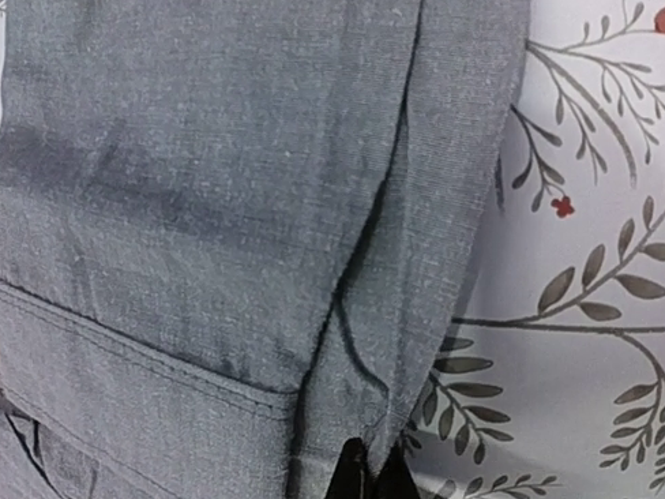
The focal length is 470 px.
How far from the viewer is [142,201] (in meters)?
0.11

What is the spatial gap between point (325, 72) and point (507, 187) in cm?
4.3

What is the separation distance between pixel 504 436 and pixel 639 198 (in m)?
0.06

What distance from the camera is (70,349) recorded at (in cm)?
12.3

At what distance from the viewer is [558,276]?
0.267 feet

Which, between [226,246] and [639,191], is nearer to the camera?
[639,191]

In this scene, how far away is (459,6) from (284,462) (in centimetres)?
10.8

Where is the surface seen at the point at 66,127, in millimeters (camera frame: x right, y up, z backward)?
(-80, 35, -121)

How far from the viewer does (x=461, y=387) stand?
0.09 m

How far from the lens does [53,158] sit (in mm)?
120

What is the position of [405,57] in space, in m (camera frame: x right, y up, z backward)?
(0.014, 0.037, -0.084)

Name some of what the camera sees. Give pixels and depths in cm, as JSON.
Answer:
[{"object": "grey sleeve", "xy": [228, 138], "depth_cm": 10.0}]

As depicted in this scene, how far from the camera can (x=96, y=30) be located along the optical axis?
0.372 ft

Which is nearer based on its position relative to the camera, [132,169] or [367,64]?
[367,64]

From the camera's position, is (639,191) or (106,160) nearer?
(639,191)

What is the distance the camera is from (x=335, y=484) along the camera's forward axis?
7.7 centimetres

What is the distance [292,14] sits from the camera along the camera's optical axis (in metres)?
0.09

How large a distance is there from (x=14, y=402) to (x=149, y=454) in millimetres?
72
